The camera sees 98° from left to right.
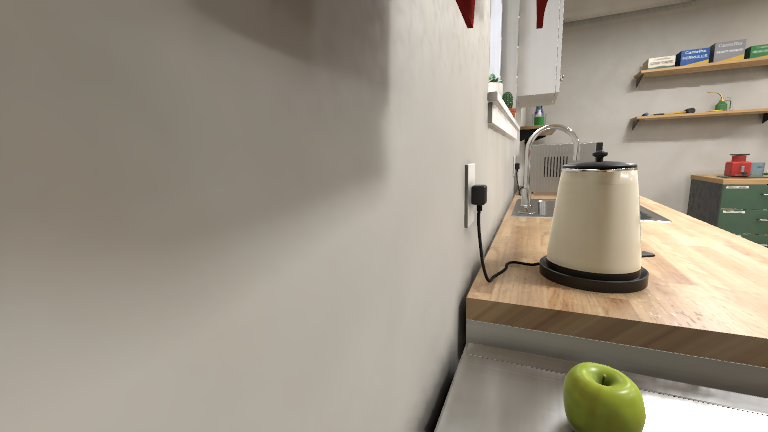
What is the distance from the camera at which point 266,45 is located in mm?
151

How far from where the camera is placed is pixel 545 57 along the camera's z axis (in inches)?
73.64

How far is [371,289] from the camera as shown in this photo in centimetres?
26.2

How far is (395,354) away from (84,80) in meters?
0.295

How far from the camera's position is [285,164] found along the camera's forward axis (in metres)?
0.166

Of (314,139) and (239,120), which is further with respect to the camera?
(314,139)

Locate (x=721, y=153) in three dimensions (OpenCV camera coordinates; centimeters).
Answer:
(310.0, -57.4, 309.0)

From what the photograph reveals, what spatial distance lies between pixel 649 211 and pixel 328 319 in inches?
60.60

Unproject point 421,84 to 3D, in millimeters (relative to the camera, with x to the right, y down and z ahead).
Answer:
(39, -138, 354)

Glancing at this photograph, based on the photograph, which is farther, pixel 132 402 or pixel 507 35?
pixel 507 35

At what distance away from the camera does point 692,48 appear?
10.004ft

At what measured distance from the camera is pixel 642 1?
297.6 cm

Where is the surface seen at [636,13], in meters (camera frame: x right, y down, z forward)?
(2.376, -1.905, 3.166)

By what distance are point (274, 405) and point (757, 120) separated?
4.450 meters

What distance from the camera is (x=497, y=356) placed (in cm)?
51.2

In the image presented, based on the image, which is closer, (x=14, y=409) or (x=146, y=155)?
(x=14, y=409)

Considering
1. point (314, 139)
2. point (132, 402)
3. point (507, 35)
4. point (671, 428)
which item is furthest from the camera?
point (507, 35)

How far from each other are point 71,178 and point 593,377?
1.507ft

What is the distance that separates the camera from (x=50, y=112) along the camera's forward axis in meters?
0.085

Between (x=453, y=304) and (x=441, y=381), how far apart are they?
0.384ft

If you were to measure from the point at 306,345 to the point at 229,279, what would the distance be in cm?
7.1

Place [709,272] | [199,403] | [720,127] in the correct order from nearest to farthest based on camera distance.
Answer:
[199,403] < [709,272] < [720,127]

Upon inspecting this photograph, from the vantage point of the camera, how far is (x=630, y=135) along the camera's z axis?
10.962 feet
